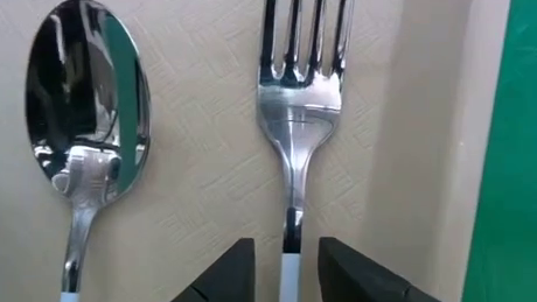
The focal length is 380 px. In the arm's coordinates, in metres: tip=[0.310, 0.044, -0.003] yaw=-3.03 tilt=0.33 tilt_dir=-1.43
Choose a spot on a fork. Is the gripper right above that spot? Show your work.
Fork: pixel (301, 81)
Spot straight below the gripper: (294, 257)
Offset right in the picture ≈ 0.002 m
Offset up in the picture ≈ 0.052 m
Picture right, in the arm's axes = (cos(yaw), sin(yaw)) = (cos(-3.03), sin(-3.03)) = (-0.994, -0.111)
Picture up, in the arm's axes = (-sin(yaw), cos(yaw)) = (0.111, -0.994)
Move = offset right * picture right + offset up * picture up = 0.002 * (-0.994, -0.111) + 0.052 * (0.111, -0.994) = (0.004, -0.052) m
New position = tip + move = (0.310, 0.044) + (0.004, -0.052) = (0.314, -0.008) m
Distance to move = sqrt(0.004^2 + (-0.052)^2) = 0.052 m
Lined up (within 0.02 m)? 0.052 >= 0.02, so no
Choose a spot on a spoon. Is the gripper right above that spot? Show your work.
Spoon: pixel (85, 109)
Spot straight below the gripper: (294, 257)
Offset right in the picture ≈ -0.059 m
Offset up in the picture ≈ 0.043 m
Picture right, in the arm's axes = (cos(yaw), sin(yaw)) = (cos(-3.03), sin(-3.03)) = (-0.994, -0.111)
Picture up, in the arm's axes = (-sin(yaw), cos(yaw)) = (0.111, -0.994)
Move = offset right * picture right + offset up * picture up = -0.059 * (-0.994, -0.111) + 0.043 * (0.111, -0.994) = (0.063, -0.036) m
New position = tip + move = (0.310, 0.044) + (0.063, -0.036) = (0.373, 0.008) m
Distance to move = sqrt(0.063^2 + (-0.036)^2) = 0.073 m
Lined up (within 0.02 m)? 0.073 >= 0.02, so no
